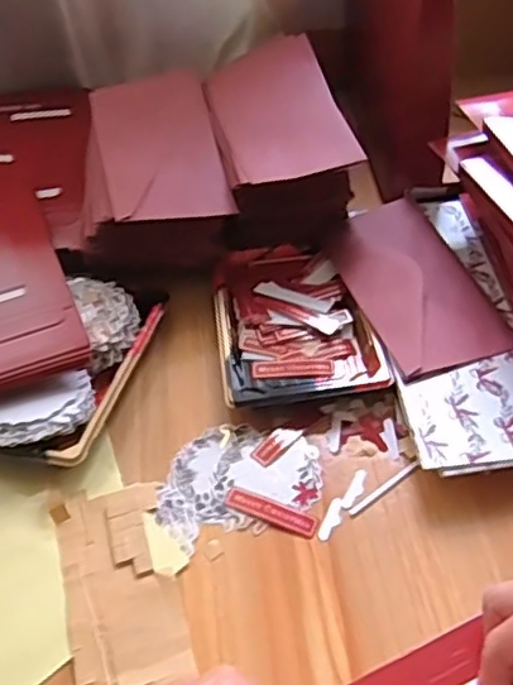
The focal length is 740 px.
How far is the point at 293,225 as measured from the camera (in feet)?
1.949

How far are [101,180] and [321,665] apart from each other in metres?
0.378

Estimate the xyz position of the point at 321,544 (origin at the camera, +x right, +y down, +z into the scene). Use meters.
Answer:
(0.039, 0.119, 0.439)

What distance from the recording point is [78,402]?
495 mm

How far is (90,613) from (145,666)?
0.045 meters

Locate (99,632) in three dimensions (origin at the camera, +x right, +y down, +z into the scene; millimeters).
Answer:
(-85, 157, 409)

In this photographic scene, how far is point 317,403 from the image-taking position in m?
0.512

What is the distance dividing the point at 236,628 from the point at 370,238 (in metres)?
0.314

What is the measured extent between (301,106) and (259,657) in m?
0.411

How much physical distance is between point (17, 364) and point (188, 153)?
0.703 feet

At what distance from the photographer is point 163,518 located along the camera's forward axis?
0.454 metres

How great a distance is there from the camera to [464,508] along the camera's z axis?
0.441m

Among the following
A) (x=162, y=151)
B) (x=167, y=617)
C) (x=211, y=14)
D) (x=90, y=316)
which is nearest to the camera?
(x=167, y=617)

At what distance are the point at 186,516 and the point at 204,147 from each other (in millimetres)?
302

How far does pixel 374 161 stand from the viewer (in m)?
0.687

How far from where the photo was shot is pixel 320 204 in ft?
1.916

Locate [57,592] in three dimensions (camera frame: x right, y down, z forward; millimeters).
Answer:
(-112, 141, 429)

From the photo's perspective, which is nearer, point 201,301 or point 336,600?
point 336,600

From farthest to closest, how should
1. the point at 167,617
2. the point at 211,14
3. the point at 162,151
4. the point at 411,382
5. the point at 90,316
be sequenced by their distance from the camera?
the point at 211,14 > the point at 162,151 > the point at 90,316 > the point at 411,382 > the point at 167,617

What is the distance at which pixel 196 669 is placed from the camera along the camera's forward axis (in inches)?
15.41

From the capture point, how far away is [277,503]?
458 millimetres

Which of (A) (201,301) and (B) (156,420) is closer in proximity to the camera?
(B) (156,420)

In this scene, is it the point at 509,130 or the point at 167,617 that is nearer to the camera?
the point at 167,617
